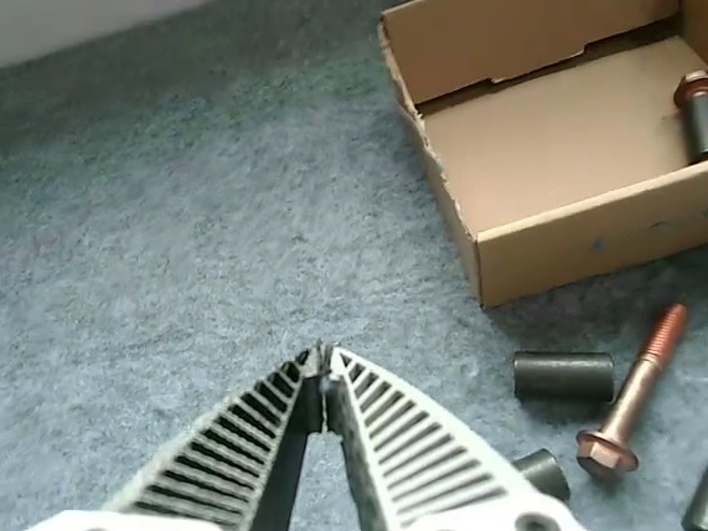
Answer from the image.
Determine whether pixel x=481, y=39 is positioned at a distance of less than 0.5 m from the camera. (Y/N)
Y.
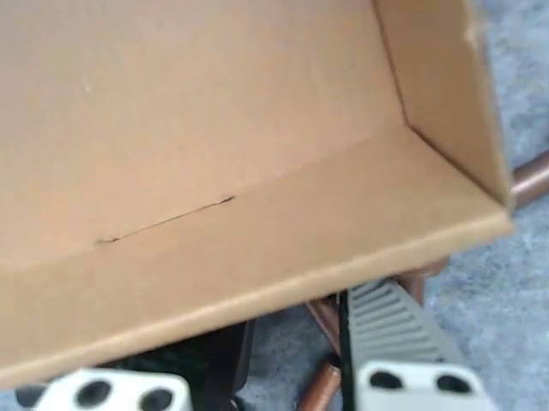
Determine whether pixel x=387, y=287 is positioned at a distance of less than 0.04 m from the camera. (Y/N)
N.
